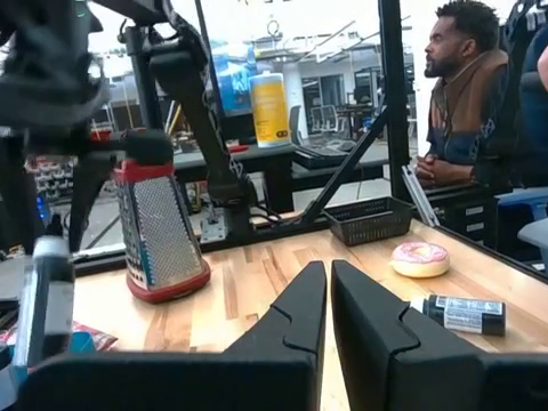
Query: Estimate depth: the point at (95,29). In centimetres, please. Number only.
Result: 32.8
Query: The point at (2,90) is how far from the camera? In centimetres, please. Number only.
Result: 24.7
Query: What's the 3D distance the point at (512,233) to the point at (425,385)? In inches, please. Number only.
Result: 42.0
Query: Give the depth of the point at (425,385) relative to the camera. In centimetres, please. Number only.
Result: 4.8
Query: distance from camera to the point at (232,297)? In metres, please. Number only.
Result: 0.554
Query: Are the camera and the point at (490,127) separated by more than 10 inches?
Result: Yes
